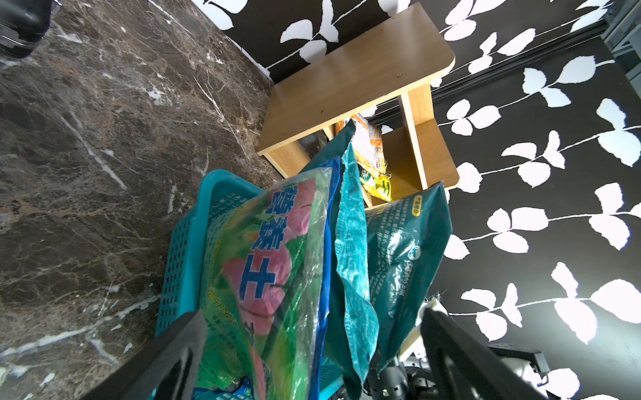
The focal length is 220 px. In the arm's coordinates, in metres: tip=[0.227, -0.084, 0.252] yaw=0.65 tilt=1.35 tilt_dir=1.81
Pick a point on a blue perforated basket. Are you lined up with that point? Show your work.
Blue perforated basket: at (225, 190)
Spot straight below the gripper: (67, 347)
Offset right in the image ≈ 0.036 m
Offset up in the image ≈ 0.143 m
Image right, in the arm's axes = (cos(yaw), sin(yaw)) = (cos(0.65), sin(0.65)) = (0.796, 0.605)
Image up, in the arm's axes = (-sin(yaw), cos(yaw)) = (-0.605, 0.796)
Move = offset right · image right + offset up · image up = 0.036 · (0.796, 0.605) + 0.143 · (-0.605, 0.796) = (-0.058, 0.136) m
Goal = tip + move = (0.227, -0.084) + (-0.058, 0.136) = (0.169, 0.052) m
Distance to move = √((-0.058)² + 0.136²) = 0.148 m
Lined up (within 0.02 m)? 0.148 ≥ 0.02, so no
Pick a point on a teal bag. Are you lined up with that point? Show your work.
Teal bag: at (410, 224)
Spot straight below the gripper: (67, 347)
Offset right in the image ≈ 0.113 m
Offset up in the image ≈ 0.089 m
Image right, in the arm's axes = (cos(yaw), sin(yaw)) = (cos(0.65), sin(0.65)) = (0.796, 0.605)
Image up, in the arm's axes = (-sin(yaw), cos(yaw)) = (-0.605, 0.796)
Move = offset right · image right + offset up · image up = 0.113 · (0.796, 0.605) + 0.089 · (-0.605, 0.796) = (0.036, 0.139) m
Goal = tip + move = (0.227, -0.084) + (0.036, 0.139) = (0.263, 0.055) m
Distance to move = √(0.036² + 0.139²) = 0.144 m
Lined up (within 0.02 m)? 0.144 ≥ 0.02, so no
